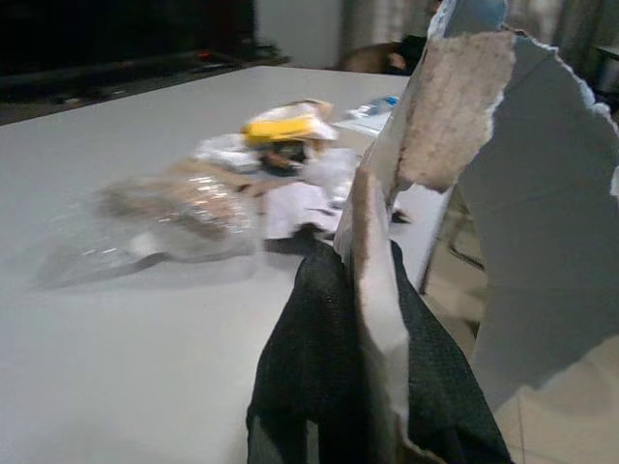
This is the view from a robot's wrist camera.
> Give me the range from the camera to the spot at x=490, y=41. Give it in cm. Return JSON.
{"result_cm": 6.8}
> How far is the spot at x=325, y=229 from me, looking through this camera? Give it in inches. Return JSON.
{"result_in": 12.3}
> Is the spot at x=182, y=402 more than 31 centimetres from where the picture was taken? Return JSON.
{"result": false}
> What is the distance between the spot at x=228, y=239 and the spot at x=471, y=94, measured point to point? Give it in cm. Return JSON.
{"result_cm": 26.3}
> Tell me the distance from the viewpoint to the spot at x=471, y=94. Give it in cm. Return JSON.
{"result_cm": 6.9}
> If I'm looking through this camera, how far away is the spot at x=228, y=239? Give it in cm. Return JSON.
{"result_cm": 31.3}
